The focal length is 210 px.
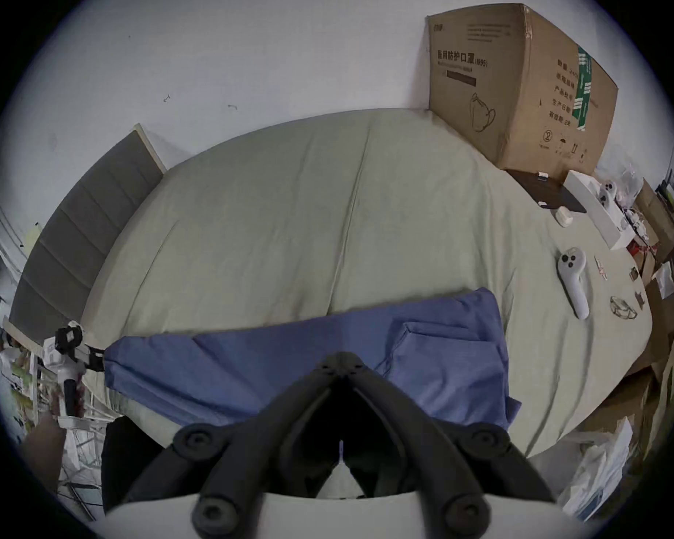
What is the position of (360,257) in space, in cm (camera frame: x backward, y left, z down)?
(-30.4, -3.4, -1.8)

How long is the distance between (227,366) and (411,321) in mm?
247

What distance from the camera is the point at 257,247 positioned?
0.35 m

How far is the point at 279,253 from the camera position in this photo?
33.2 centimetres

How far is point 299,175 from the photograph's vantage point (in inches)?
18.12

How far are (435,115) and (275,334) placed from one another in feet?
3.24

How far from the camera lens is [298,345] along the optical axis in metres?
0.24

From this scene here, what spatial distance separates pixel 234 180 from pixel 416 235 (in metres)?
0.52

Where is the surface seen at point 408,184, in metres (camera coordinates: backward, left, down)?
(-0.385, -0.146, -0.173)

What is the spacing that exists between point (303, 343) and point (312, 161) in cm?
45.4

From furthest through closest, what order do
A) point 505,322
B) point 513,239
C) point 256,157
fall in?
point 256,157 > point 513,239 > point 505,322

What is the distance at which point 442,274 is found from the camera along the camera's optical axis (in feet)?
0.88

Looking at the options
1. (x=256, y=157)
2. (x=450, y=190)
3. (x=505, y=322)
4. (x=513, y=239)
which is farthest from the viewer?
(x=256, y=157)

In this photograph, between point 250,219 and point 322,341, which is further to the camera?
point 250,219

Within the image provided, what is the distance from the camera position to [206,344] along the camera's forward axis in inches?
10.18

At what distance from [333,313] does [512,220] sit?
37.9 centimetres

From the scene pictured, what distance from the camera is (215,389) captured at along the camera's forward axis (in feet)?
0.72

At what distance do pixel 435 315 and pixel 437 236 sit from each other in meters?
0.14

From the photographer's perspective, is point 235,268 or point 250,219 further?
point 250,219

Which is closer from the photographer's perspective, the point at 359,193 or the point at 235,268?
the point at 235,268

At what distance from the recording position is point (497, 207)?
324 mm

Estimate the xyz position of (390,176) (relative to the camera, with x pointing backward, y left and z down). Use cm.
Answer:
(-40.8, -11.5, -19.8)

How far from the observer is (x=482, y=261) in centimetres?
26.7
